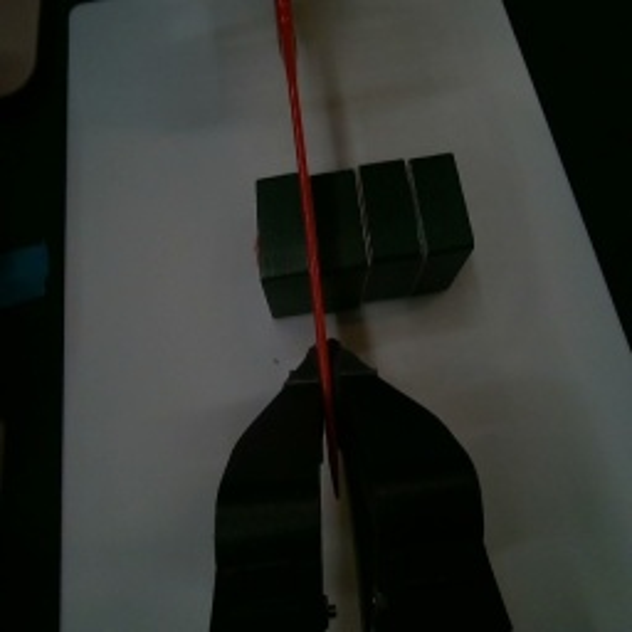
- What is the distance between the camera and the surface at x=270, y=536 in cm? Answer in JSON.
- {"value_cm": 7.1}
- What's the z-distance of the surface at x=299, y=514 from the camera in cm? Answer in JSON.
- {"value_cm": 7.1}
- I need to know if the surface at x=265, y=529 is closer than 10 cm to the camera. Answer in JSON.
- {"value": true}
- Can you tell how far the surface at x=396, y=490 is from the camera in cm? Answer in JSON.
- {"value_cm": 7.3}
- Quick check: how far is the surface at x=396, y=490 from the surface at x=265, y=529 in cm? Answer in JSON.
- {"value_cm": 2.5}
